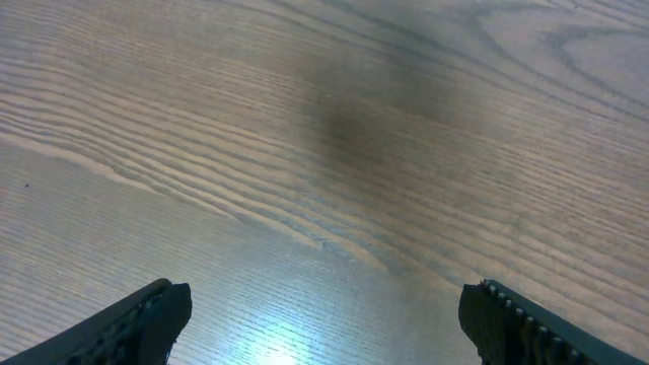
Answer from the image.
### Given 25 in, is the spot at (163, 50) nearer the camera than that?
Yes

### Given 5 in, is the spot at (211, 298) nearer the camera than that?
No

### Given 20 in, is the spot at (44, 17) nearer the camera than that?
Yes

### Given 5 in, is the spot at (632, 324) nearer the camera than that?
No

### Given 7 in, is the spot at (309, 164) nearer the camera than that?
No

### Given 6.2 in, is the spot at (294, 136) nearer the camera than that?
No

